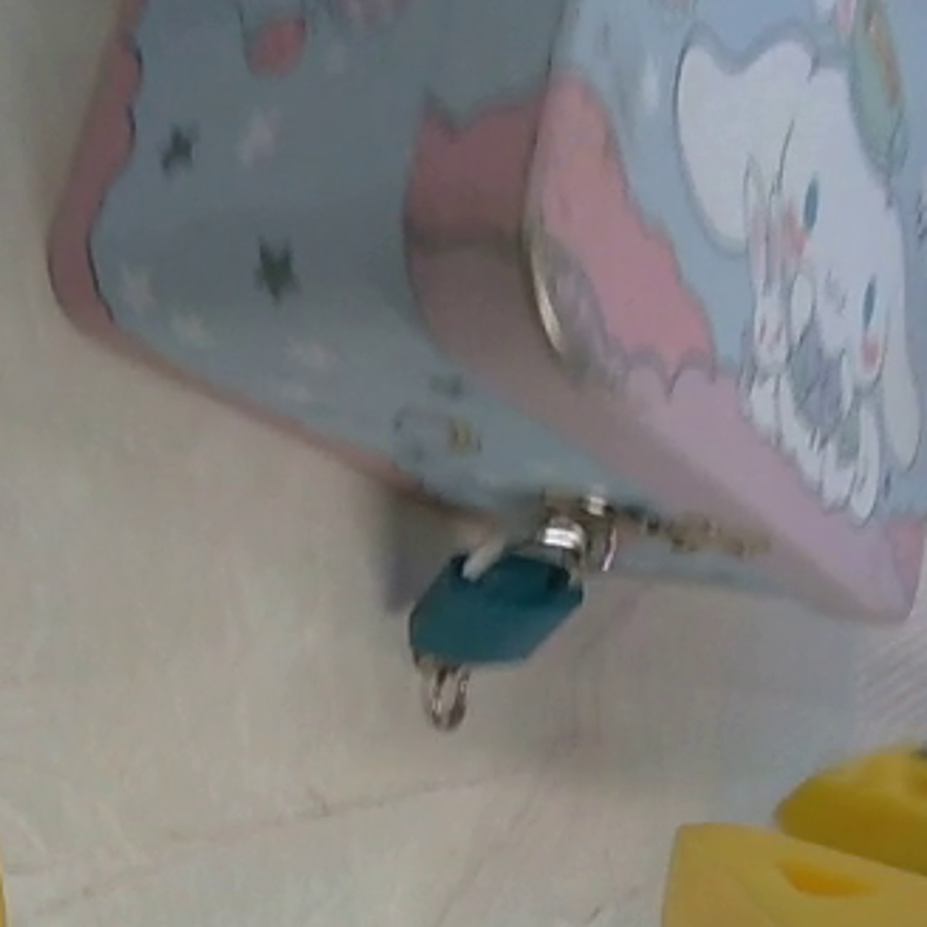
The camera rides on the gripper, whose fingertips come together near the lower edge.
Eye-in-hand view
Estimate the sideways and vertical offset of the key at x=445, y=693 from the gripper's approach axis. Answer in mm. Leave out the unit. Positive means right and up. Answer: (24, -71)
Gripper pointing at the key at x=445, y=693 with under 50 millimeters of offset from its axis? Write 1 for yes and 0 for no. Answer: 0
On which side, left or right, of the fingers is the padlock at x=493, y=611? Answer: right
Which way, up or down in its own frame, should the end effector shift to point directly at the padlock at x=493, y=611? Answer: down
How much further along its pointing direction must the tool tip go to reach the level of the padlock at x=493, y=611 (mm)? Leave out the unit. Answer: 97
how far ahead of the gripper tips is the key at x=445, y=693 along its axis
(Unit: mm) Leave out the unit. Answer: 117
